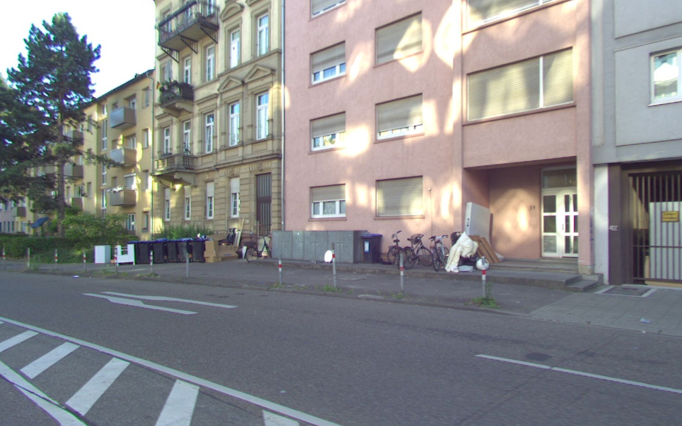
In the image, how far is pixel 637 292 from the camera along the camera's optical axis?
34.5 ft

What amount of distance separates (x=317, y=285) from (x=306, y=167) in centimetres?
840

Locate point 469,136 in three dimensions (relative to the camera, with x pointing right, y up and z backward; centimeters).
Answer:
(407, 235, -1441)

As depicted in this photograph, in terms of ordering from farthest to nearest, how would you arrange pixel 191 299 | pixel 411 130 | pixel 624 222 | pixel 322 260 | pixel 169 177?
pixel 169 177 → pixel 322 260 → pixel 411 130 → pixel 624 222 → pixel 191 299

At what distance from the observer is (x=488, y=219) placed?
50.3ft

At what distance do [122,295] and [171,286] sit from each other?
2347 millimetres

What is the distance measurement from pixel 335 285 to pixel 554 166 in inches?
311

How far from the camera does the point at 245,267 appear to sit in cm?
1948

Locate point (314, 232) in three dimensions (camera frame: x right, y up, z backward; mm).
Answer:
(-1112, -801, -19526)

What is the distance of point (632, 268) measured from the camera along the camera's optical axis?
11903 mm

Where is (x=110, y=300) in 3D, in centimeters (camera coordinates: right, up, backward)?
(-547, -201, -1099)

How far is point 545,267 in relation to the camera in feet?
41.6

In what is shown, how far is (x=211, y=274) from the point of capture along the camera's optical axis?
1731 cm

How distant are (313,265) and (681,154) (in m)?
11.6

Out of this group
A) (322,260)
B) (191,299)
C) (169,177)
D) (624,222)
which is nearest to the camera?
(191,299)

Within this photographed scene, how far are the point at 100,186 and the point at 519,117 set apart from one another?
3507 centimetres

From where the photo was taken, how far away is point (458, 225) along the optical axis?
47.6 feet

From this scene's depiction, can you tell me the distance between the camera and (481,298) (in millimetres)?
9890

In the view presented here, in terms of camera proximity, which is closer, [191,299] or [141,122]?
[191,299]

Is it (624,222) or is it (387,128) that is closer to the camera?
(624,222)

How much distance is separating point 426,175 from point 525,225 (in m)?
3.67

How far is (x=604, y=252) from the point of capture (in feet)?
39.4

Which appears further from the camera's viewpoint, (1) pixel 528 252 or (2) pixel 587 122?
(1) pixel 528 252
